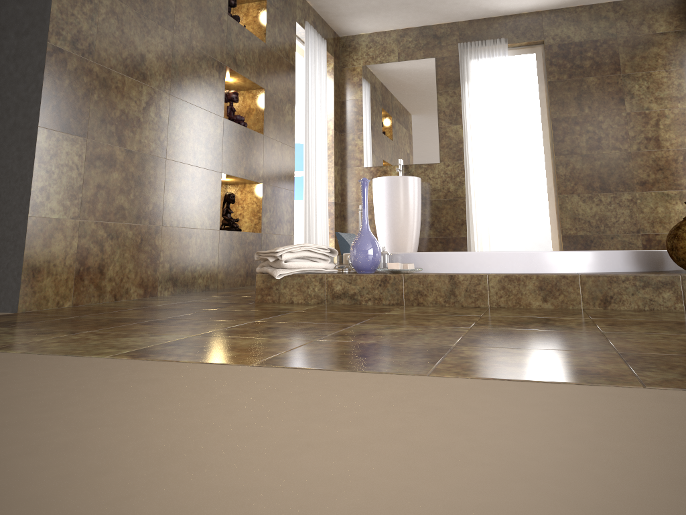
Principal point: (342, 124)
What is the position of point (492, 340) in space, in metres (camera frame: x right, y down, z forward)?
(0.35, 0.51, 1.36)

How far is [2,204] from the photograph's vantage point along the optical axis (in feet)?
7.53

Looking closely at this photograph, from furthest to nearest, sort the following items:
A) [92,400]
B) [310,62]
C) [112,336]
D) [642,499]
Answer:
[310,62] > [112,336] > [92,400] > [642,499]

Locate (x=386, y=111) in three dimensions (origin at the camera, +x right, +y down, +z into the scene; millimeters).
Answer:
(447, -128, 5900)

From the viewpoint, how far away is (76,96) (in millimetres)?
2530

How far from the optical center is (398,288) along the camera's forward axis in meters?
2.35

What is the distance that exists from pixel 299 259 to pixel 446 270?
0.64m

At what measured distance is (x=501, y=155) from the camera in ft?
17.9

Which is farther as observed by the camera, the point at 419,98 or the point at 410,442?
the point at 419,98

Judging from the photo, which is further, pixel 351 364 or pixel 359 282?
pixel 359 282

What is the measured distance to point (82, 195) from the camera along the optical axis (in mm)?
2516

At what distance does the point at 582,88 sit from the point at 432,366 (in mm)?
4822

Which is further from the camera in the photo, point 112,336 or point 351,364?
point 112,336

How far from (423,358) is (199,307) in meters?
1.41

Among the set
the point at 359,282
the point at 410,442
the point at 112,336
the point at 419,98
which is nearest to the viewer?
the point at 410,442

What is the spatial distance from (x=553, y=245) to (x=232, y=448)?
511 cm

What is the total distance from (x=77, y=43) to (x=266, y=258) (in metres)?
1.26

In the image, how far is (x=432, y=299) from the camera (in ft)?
7.54

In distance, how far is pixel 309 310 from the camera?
2.17m

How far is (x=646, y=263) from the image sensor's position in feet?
7.97

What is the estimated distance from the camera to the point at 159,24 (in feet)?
10.3

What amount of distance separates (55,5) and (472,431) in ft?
7.89

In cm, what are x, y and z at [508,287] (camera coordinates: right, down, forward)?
(63, 63, 222)
